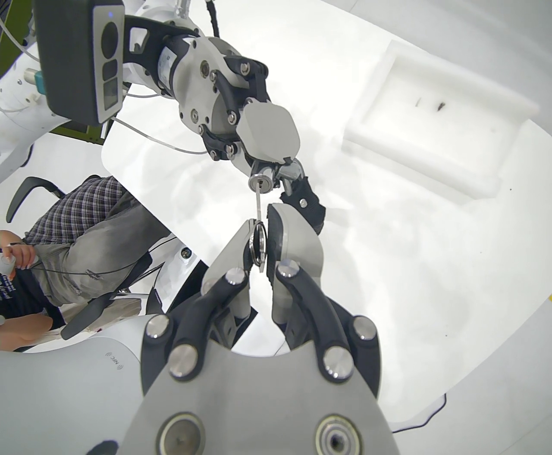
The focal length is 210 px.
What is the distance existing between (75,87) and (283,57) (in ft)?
1.38

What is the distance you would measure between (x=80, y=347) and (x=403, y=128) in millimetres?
682

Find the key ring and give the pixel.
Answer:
(258, 248)

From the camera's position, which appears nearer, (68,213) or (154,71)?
(154,71)

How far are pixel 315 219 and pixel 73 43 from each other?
0.19 m

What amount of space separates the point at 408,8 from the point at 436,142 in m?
1.04

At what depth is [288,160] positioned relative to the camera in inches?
6.35

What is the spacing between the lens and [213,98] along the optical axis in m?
0.17

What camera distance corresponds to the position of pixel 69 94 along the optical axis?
11.4 cm

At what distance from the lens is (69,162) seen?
1.44 meters

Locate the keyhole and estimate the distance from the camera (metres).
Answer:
[260,184], 0.154 metres

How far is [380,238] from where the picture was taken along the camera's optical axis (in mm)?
383

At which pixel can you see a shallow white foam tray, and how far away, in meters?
(440, 130), 0.333 meters

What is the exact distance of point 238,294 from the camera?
3.27 inches

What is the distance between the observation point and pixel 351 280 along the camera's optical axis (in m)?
0.40

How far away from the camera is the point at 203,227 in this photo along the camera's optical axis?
1.616 feet

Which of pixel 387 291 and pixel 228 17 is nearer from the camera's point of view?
pixel 387 291

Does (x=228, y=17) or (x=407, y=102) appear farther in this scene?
(x=228, y=17)

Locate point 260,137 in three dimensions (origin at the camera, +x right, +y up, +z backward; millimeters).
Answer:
(-7, 57, -147)

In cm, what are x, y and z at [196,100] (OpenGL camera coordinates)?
(-6.4, 10.4, -17.9)
